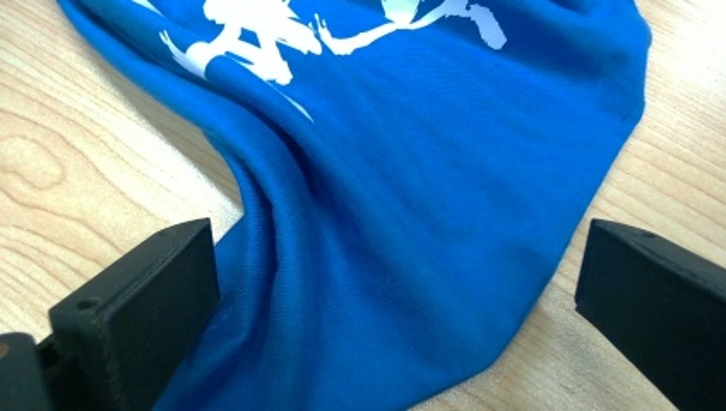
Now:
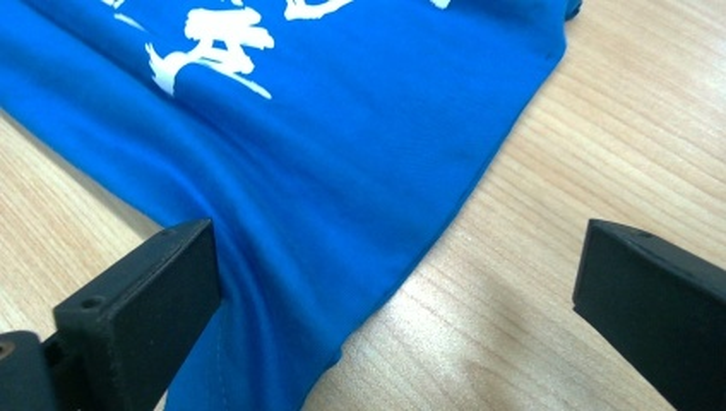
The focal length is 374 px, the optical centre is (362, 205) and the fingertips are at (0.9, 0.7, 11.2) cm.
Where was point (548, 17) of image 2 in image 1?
[625, 70]
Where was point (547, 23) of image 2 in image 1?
[625, 77]
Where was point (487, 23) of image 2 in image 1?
[550, 72]
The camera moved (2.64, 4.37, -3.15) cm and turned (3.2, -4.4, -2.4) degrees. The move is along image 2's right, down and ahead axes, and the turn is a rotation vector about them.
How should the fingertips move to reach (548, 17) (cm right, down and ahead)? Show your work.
In image 1: (625, 70)
Lens distortion: small
With the camera's turn undone = (625, 70) rotated by (-3.2, 4.4, 2.4) degrees = (670, 98)
Shift in x = 670 − 548 = 122 px
Pixels from centre = 670 − 362 = 308 px
Depth = (focal length × move right − pixels from centre × move ahead) / shift = (374 × 2.64 − 308 × (-3.15)) / 122 = (987.36 − (-970.2)) / 122 = 1957.56 / 122 = 16.0 cm
Right of the camera = (x − centre x) × depth / focal length = (548 − 362) × 16.0 / 374 = 8.0 cm
Down from the camera = (y − centre y) × depth / focal length = (17 − 205) × 16.0 / 374 = -8.0 cm
Offset = (right, down, depth) − fingertips = (8.0, -8.0, 16.0) − (0.9, 0.7, 11.2) = (7.1, -8.7, 4.8) cm
Would closing now pinch that exact spot? no
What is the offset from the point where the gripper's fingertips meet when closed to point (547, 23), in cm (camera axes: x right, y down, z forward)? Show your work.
In image 1: (625, 77)
Lens distortion: small
With the camera's turn undone = (625, 77) rotated by (-3.2, 4.4, 2.4) degrees = (670, 105)
Shift in x = 670 − 547 = 123 px
Pixels from centre = 670 − 362 = 308 px
Depth = (focal length × move right − pixels from centre × move ahead) / shift = (374 × 2.64 − 308 × (-3.15)) / 123 = (987.36 − (-970.2)) / 123 = 1957.56 / 123 = 15.9 cm
Right of the camera = (x − centre x) × depth / focal length = (547 − 362) × 15.9 / 374 = 7.9 cm
Down from the camera = (y − centre y) × depth / focal length = (23 − 205) × 15.9 / 374 = -7.7 cm
Offset = (right, down, depth) − fingertips = (7.9, -7.7, 15.9) − (0.9, 0.7, 11.2) = (7.0, -8.4, 4.7) cm
Would closing now pinch that exact spot? no
